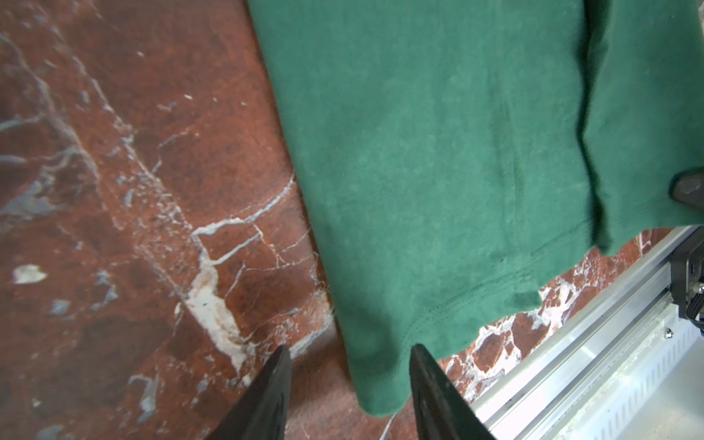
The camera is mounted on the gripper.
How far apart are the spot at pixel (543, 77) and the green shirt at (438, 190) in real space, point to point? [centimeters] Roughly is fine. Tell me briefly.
~9 cm
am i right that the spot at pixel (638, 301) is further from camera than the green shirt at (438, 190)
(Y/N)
Y
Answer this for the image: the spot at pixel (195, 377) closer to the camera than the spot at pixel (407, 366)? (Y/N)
Y
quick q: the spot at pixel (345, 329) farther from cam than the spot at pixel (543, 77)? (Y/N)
N
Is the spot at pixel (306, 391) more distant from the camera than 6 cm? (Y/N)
Y
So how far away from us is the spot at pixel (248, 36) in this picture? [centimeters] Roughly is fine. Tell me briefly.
About 9 cm from the camera.
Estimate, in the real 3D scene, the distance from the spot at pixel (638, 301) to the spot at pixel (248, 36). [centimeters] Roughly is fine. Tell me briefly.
Approximately 34 cm.
